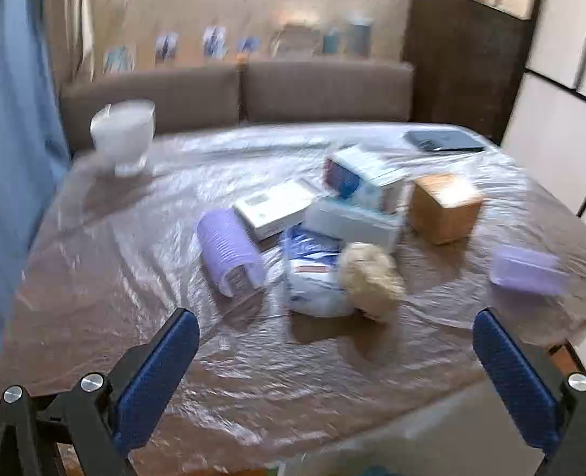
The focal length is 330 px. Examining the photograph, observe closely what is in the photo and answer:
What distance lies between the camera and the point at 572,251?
1.037 feet

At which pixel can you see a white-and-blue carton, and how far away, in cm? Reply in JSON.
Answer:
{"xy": [364, 179], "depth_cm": 32.4}

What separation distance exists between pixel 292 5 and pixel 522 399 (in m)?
1.964

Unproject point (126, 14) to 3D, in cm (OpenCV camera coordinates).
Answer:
(-93.2, -115.3, 128.9)

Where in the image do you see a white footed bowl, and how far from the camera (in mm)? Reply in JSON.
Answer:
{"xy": [122, 136], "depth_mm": 345}

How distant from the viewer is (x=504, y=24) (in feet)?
4.360

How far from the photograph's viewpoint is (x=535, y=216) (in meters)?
0.371

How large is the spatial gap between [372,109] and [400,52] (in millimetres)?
561

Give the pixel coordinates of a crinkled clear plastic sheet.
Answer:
(133, 260)

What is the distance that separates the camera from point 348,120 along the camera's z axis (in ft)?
5.539

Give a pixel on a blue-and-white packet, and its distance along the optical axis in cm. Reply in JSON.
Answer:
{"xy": [311, 271], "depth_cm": 25.8}

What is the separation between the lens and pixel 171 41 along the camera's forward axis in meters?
1.447

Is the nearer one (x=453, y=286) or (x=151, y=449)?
(x=151, y=449)

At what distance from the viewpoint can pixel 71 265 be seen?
0.283 meters

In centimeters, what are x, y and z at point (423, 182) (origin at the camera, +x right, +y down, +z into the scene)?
(13.7, -5.8, 32.6)

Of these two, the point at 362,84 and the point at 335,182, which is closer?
the point at 335,182

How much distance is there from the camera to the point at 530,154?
964 mm

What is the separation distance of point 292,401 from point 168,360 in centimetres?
14.3

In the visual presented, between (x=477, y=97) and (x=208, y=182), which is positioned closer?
(x=208, y=182)

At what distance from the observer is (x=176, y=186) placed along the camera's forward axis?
0.389 meters

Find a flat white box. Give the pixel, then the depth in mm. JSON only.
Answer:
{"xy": [276, 206], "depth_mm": 339}

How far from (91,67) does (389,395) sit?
1.861 metres

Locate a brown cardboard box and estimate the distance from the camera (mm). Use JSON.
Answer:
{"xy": [445, 206], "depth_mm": 298}
